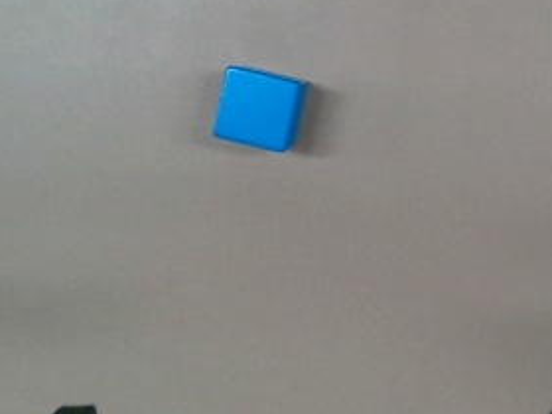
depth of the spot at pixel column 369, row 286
57.2 centimeters

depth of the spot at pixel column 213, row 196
58.0 centimeters

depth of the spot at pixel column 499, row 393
57.0 centimeters

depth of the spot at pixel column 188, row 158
57.8 centimeters

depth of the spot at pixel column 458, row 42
52.6 centimeters

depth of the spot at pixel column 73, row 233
60.4 centimeters

